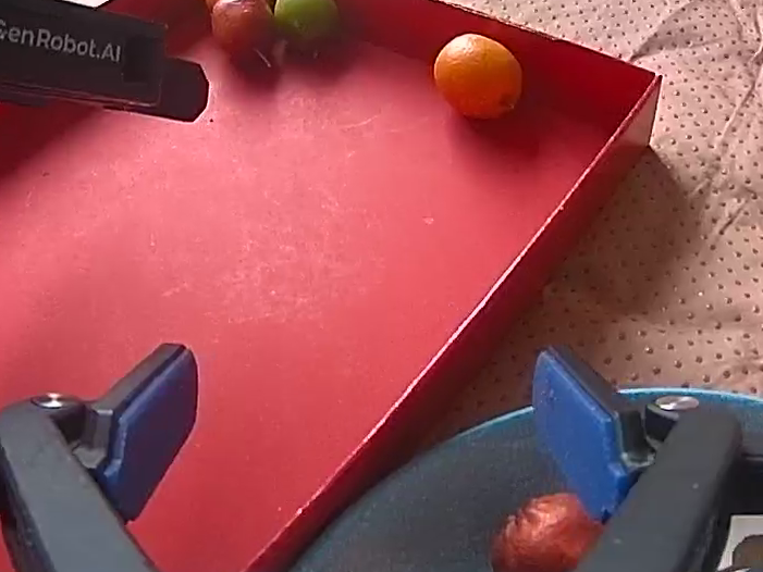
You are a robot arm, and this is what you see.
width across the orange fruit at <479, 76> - 3.4 cm
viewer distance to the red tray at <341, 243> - 28.2 cm
